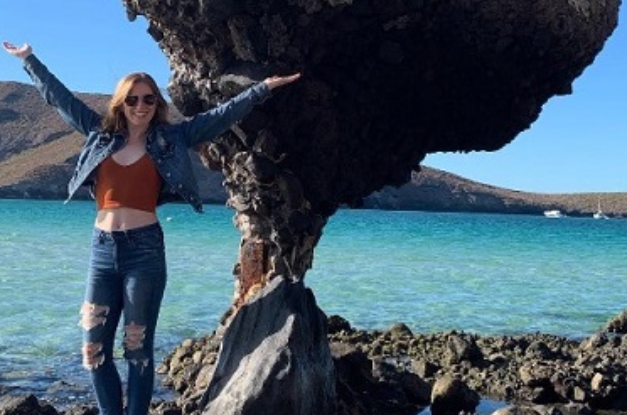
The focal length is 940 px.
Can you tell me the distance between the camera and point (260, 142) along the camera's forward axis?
35.0 feet

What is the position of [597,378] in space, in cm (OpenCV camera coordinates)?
(451, 271, 1534)

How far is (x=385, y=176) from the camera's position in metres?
12.6

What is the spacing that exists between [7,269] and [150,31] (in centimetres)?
2647

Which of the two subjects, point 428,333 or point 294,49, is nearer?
point 294,49

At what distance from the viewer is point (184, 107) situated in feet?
37.2

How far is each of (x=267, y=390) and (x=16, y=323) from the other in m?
15.8

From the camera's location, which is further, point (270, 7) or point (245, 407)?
point (270, 7)

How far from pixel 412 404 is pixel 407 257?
121 feet

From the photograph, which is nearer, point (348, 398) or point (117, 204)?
point (117, 204)

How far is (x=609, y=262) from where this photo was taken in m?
56.0

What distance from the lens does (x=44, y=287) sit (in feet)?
97.1

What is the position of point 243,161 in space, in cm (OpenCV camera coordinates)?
(-81, -54, 1091)

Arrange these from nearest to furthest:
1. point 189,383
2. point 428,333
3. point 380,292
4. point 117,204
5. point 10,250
point 117,204 → point 189,383 → point 428,333 → point 380,292 → point 10,250

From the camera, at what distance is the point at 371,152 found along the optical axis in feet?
39.6

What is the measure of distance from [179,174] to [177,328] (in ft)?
49.2

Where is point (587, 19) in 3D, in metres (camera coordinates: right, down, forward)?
(3.13, -2.15, 10.87)

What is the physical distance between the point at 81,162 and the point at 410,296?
81.6 feet

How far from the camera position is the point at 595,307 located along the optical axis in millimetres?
31881

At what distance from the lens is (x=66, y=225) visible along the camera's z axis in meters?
76.1

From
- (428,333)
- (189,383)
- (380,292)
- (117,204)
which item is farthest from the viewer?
(380,292)

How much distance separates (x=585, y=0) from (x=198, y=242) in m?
46.7

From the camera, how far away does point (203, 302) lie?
26.7 metres
